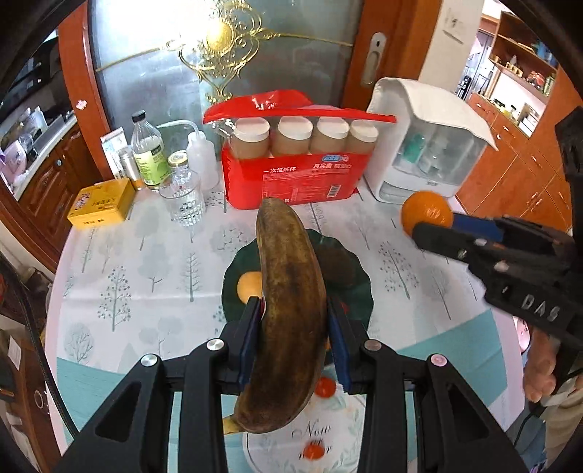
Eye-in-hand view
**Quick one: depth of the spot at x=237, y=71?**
Roughly 37.1 cm.

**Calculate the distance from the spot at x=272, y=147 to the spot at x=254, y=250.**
Roughly 17.4 cm.

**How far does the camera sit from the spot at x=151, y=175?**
Roughly 41.7 cm.

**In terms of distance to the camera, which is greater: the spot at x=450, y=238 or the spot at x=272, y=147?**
The spot at x=272, y=147.

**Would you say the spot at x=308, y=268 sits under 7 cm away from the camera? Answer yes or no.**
No.

